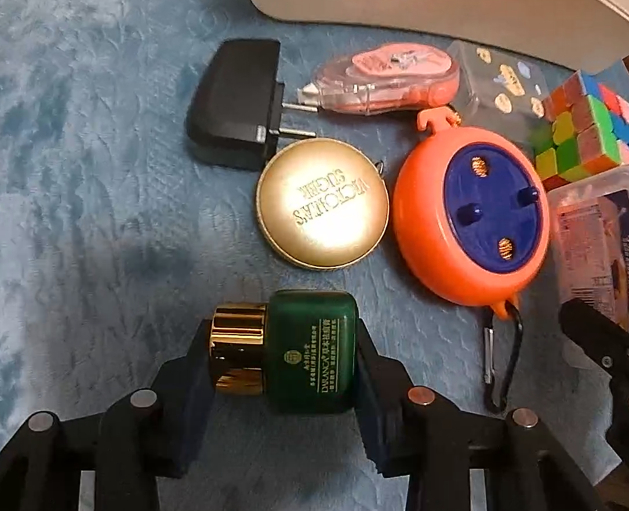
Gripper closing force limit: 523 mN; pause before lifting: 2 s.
Query: Could you estimate how far the black plug adapter located at (235, 105) is from the camera? No need to be exact. Spell it out.
Result: one hundred twenty-seven millimetres
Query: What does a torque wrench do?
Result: It tightens a bolt or nut to a chosen torque.
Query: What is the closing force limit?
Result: The closing force limit is 523 mN.
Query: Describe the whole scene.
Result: Small objects are spread over a textured blue surface, including a black plug adapter, a round gold case, an orange and blue round item with a clip, and a colourful puzzle cube. In front of them, black gripper fingers sit on either side of a green bottle with a gold cap. Clear plastic containers and part of a pale box are at the edges.
Query: the spot at pixel (146, 307) further than 310 millimetres from cam
Answer yes or no.
Result: no
Query: what depth is the green bottle located at (311, 352) at
No need to be exact. Spell it out.
Result: ninety-two millimetres
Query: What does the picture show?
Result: A black gripper's fingers are on either side of a small green bottle with a gold cap, with various small items nearby on a blue surface.
Query: distance the black plug adapter located at (235, 105) and the green bottle located at (311, 352)
No need to be exact. Spell it out.
Result: ninety-five millimetres
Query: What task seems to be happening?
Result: Grasping a small bottle.
